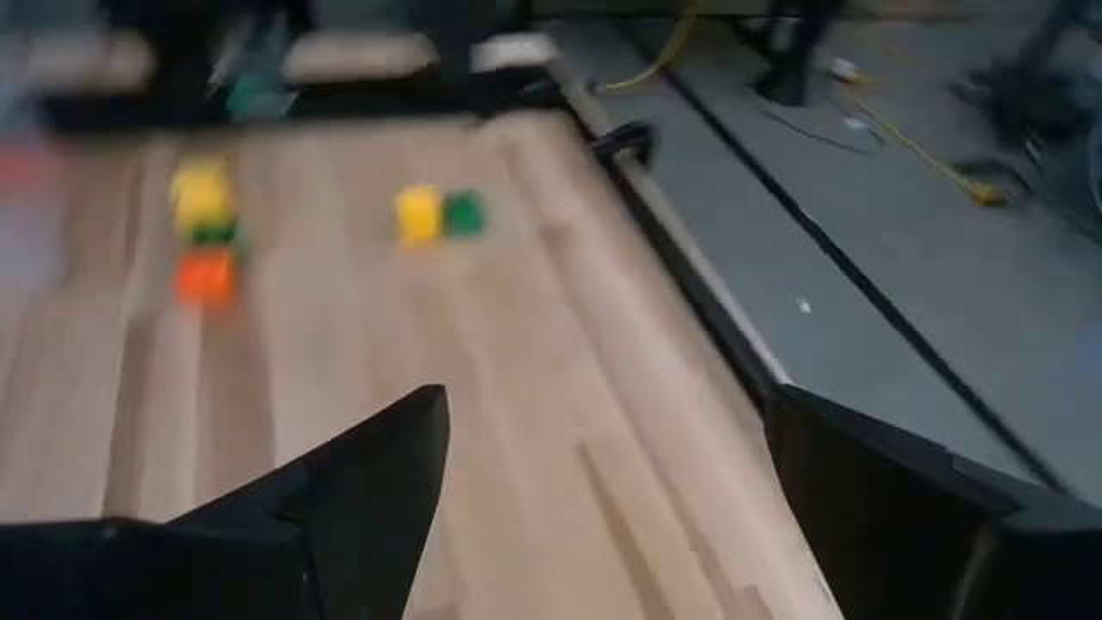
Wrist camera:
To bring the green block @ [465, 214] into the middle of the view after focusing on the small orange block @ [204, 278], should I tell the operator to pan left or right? right
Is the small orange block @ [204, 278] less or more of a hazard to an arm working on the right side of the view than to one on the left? less
